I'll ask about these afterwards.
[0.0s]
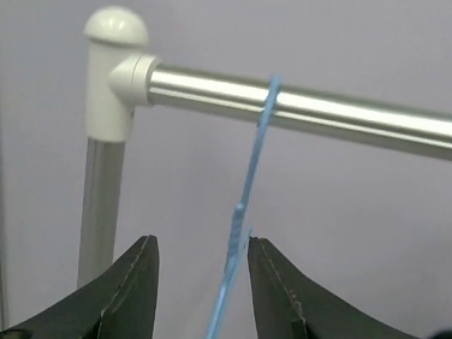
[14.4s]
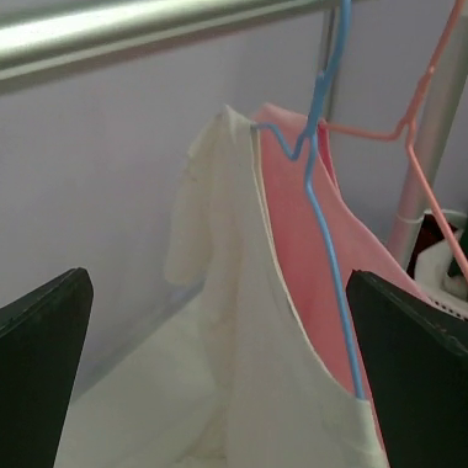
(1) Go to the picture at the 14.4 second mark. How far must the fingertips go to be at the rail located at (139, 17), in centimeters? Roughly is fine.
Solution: 8
